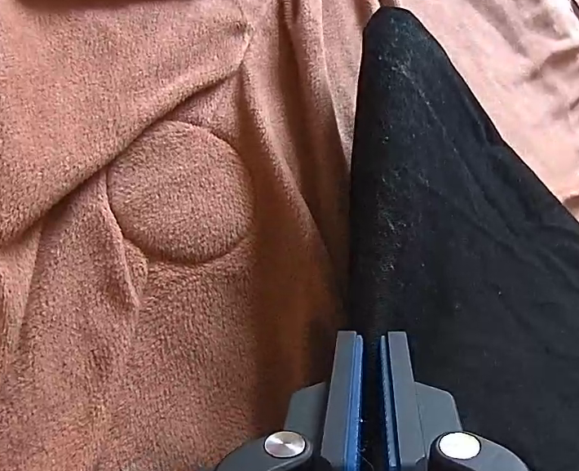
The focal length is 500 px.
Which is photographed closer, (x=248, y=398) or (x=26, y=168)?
(x=26, y=168)

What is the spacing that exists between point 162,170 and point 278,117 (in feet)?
0.194

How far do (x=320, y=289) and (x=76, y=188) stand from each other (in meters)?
0.093

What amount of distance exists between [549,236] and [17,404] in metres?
0.280

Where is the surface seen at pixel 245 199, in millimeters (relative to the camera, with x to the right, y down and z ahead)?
(-16, -12, 175)

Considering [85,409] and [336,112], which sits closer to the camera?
[85,409]

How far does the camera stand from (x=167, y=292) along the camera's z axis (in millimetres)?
151

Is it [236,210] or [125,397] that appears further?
[236,210]

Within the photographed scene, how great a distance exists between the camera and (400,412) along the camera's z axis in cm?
9.0

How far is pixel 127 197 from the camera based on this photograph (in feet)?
0.489

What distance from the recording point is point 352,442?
0.085m

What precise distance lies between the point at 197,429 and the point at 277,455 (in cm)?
7.2

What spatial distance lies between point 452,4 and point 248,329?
0.293m

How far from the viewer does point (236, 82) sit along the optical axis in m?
0.188

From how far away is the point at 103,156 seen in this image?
139 millimetres

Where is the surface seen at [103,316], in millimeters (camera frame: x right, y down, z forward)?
(-54, 23, 136)

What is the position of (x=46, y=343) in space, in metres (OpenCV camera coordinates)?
(-0.067, 0.029, 0.123)

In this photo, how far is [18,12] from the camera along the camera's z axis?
0.132 m

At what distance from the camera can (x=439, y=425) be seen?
0.087 meters

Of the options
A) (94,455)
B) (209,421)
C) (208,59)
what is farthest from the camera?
(208,59)

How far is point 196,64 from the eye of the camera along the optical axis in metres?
0.174

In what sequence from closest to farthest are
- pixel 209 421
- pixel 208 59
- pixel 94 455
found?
pixel 94 455
pixel 209 421
pixel 208 59

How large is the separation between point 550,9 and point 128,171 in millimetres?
458
